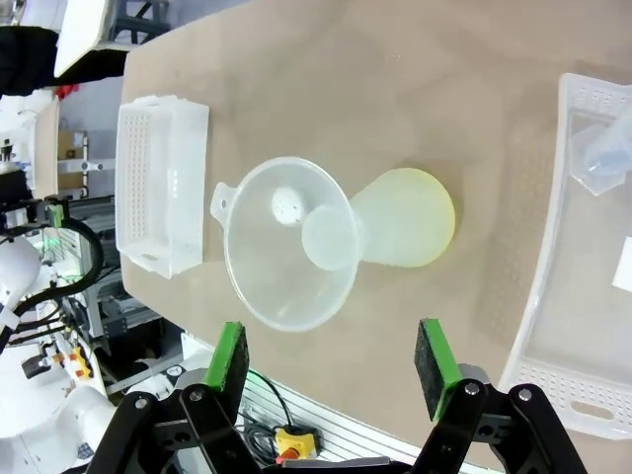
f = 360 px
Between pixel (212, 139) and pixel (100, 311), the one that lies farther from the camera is pixel (100, 311).
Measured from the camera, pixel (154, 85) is 61.8 centimetres away.
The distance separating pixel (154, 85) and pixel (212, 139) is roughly 23.7 centimetres.
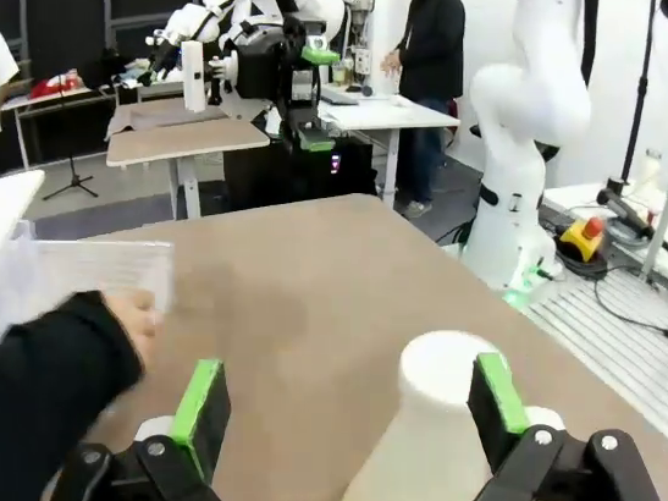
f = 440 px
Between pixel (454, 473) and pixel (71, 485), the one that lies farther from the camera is pixel (454, 473).
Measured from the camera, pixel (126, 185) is 327.9 centimetres away.
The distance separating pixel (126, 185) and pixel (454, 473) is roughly 359.7 centimetres.
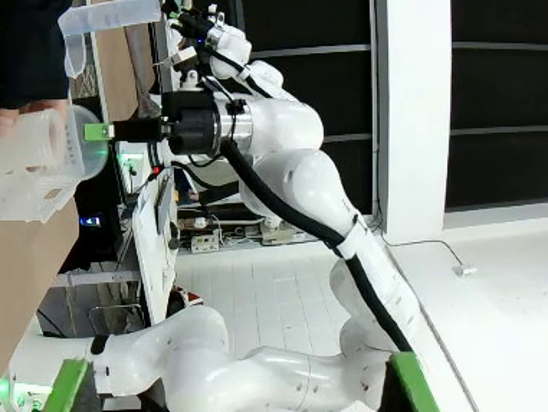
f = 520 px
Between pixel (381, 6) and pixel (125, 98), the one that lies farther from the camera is pixel (381, 6).
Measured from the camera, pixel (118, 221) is 279.1 centimetres away.
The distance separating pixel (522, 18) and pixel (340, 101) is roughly 206.3 centimetres.
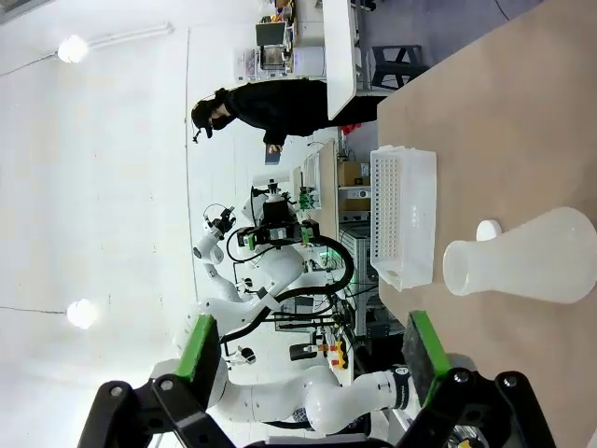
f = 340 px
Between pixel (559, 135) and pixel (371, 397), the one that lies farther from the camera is pixel (371, 397).
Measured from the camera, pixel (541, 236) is 25.5 centimetres away.
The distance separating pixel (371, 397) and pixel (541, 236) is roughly 70.0 centimetres.
